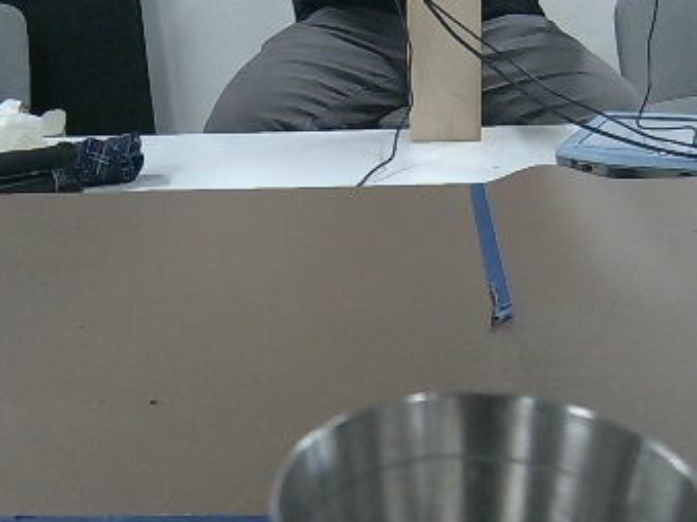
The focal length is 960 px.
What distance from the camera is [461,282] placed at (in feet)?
1.59

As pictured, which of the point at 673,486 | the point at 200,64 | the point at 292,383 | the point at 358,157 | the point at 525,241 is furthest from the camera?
the point at 200,64

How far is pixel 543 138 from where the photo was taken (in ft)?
4.12

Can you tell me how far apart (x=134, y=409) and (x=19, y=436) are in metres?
0.04

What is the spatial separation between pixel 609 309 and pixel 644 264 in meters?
0.07

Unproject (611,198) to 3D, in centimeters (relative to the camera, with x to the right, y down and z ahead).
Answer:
(17.1, -4.1, 61.7)

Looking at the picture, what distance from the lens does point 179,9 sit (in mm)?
2465

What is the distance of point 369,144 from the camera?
4.160 ft

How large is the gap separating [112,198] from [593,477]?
1.918 ft

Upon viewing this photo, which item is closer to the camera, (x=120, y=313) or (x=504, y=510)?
(x=504, y=510)

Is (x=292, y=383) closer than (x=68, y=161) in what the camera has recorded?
Yes

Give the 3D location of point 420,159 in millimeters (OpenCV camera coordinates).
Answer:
(89, -125, 1183)

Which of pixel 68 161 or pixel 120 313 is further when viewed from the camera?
pixel 68 161

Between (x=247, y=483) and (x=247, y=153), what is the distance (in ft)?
3.14

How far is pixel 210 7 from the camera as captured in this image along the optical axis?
246.1 cm

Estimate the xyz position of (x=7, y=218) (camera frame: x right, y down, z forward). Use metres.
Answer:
(-0.221, -0.027, 0.631)

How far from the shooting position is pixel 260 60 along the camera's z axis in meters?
1.48

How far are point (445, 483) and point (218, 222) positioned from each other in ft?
1.60

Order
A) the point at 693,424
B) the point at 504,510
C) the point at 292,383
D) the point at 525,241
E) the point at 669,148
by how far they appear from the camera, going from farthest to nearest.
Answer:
the point at 669,148 → the point at 525,241 → the point at 292,383 → the point at 693,424 → the point at 504,510

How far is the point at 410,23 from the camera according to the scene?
1217mm

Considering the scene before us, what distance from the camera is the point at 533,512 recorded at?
127 mm

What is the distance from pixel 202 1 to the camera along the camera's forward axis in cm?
245.6

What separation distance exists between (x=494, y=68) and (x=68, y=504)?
128.7 centimetres
